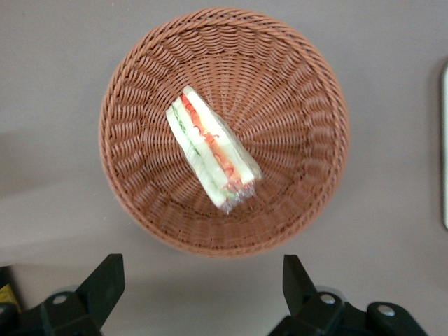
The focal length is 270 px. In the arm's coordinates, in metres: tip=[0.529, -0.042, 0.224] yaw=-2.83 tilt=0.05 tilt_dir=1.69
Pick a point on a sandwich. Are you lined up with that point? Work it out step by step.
Sandwich: at (211, 150)
Spot straight below the gripper: (213, 204)
Offset right in the picture ≈ -0.002 m
Offset up in the picture ≈ 0.049 m
Picture right, in the arm's axes = (cos(yaw), sin(yaw)) = (cos(-2.83), sin(-2.83)) = (-0.952, -0.307)
Picture up, in the arm's axes = (-sin(yaw), cos(yaw)) = (0.307, -0.952)
Move = offset right × picture right + offset up × picture up = -0.002 × (-0.952, -0.307) + 0.049 × (0.307, -0.952) = (0.017, -0.046) m
Goal = tip + move = (0.529, -0.042) + (0.017, -0.046) = (0.546, -0.088) m
Distance to move = √(0.017² + (-0.046)²) = 0.049 m
Lined up (within 0.02 m)? 0.049 ≥ 0.02, so no
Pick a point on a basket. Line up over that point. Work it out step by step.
Basket: at (294, 92)
Spot straight below the gripper: (213, 204)
Offset right in the picture ≈ 0.099 m
Offset up in the picture ≈ 0.109 m
Picture right, in the arm's axes = (cos(yaw), sin(yaw)) = (cos(-2.83), sin(-2.83)) = (-0.952, -0.307)
Picture up, in the arm's axes = (-sin(yaw), cos(yaw)) = (0.307, -0.952)
Move = offset right × picture right + offset up × picture up = 0.099 × (-0.952, -0.307) + 0.109 × (0.307, -0.952) = (-0.061, -0.134) m
Goal = tip + move = (0.529, -0.042) + (-0.061, -0.134) = (0.468, -0.176) m
Distance to move = √((-0.061)² + (-0.134)²) = 0.147 m
Lined up before moving (within 0.02 m)? 0.147 ≥ 0.02, so no
